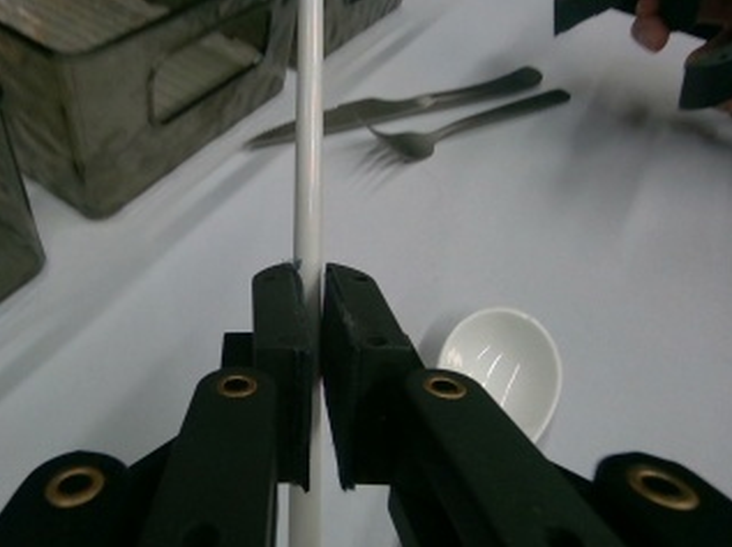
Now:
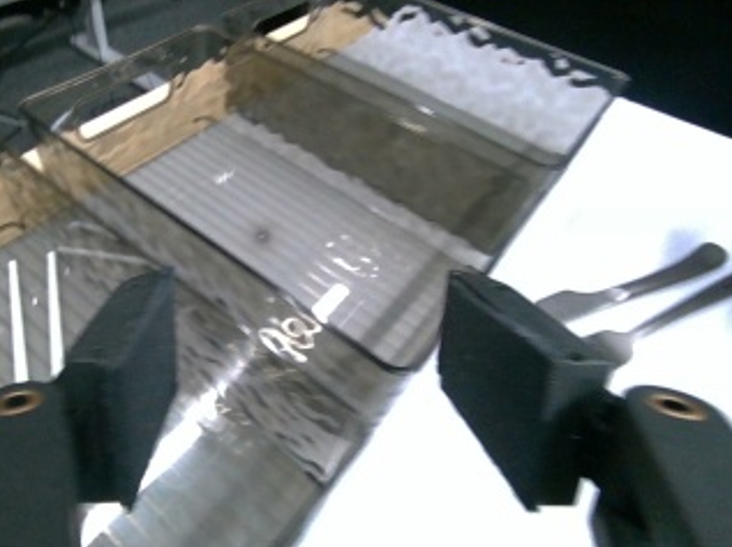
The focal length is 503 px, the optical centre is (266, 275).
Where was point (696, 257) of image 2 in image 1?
[512, 77]
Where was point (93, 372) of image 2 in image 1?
on the gripper
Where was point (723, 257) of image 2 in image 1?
[539, 79]
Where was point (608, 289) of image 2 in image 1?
[416, 98]
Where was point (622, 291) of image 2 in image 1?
[430, 100]
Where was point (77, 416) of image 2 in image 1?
on the gripper
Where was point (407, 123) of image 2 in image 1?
out of view
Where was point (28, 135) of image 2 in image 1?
out of view
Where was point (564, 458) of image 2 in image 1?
on the gripper
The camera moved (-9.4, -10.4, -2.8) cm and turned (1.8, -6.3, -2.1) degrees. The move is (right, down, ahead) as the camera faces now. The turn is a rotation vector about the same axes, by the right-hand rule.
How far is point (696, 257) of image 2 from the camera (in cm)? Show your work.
Same point in image 1: (512, 77)
Lens distortion: small
With the camera's turn undone = (512, 77) rotated by (-1.8, 6.3, 2.1) degrees = (589, 94)
Disparity in y = 94 - 257 = -163 px
Pixels from centre = 94 - 275 = -181 px
Depth = (focal length × move down - pixels from centre × move ahead) / disparity = (503 × (-10.4) - (-181) × (-2.8)) / (-163) = (-5231.2 - 506.8) / (-163) = -5738 / (-163) = 35.2 cm
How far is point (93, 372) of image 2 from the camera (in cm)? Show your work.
Same point in image 1: it moves with the camera, so can't triangulate
Depth ≈ 6.8 cm
